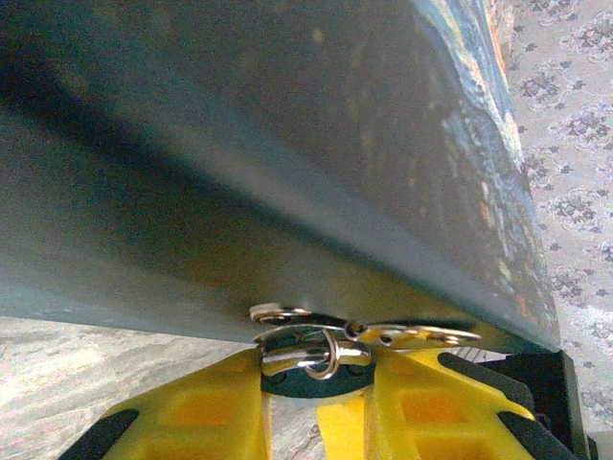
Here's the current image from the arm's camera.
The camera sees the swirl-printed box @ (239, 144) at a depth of 0.03m.
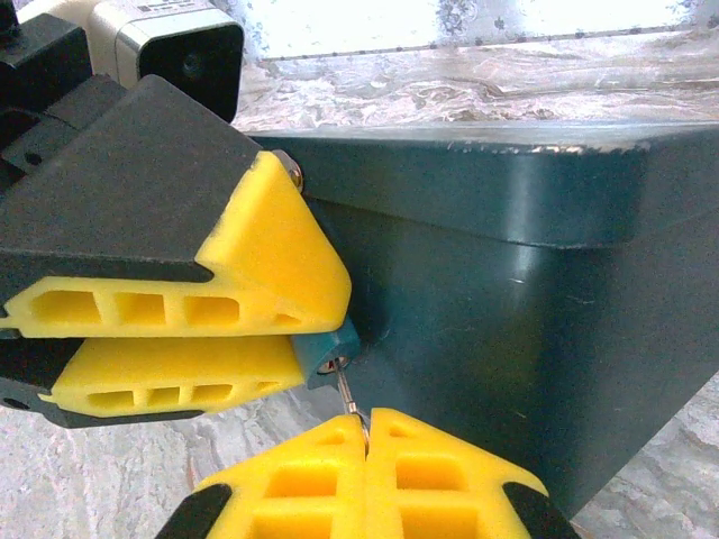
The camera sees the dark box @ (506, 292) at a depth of 0.07m.
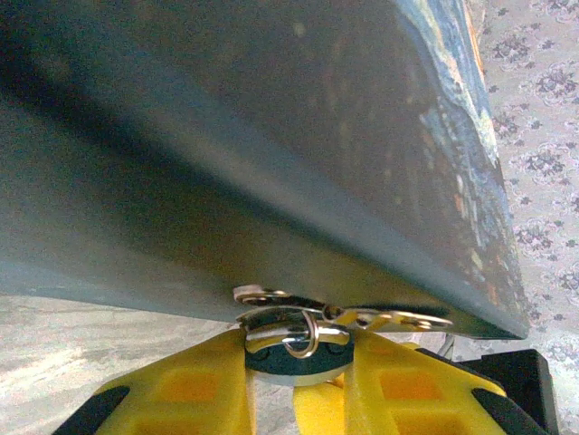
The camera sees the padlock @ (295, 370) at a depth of 0.08m.
